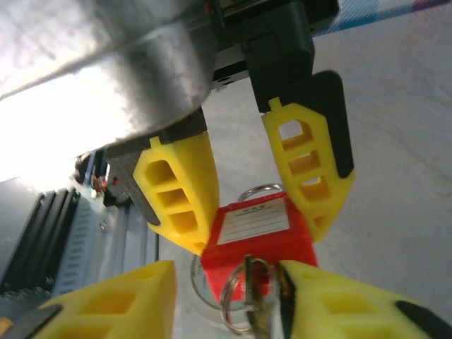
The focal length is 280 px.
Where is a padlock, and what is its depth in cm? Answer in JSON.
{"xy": [258, 236], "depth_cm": 9.6}
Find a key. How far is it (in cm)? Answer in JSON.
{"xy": [258, 304], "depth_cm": 8.3}
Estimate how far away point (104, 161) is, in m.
0.48
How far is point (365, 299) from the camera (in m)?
0.07
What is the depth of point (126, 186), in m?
0.10
